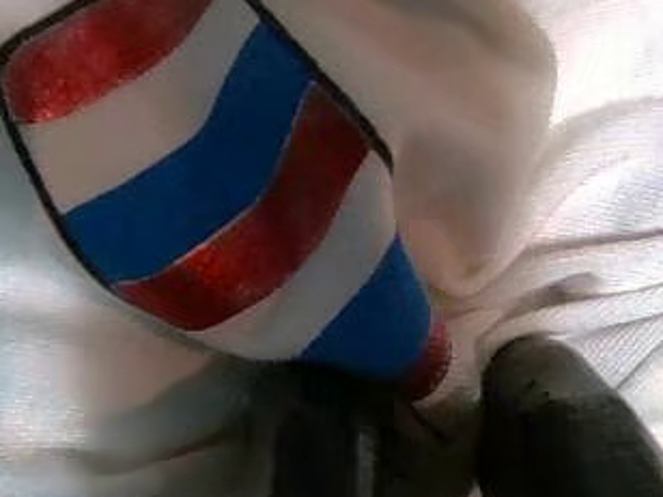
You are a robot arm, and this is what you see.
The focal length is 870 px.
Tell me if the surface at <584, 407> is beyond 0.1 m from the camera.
no

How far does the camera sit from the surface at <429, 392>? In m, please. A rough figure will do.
approx. 0.08 m

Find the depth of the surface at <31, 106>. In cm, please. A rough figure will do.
approx. 7 cm

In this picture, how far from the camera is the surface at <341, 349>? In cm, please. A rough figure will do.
approx. 8 cm

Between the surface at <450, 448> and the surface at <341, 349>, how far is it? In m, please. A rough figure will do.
approx. 0.02 m

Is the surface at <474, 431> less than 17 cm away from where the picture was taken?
yes

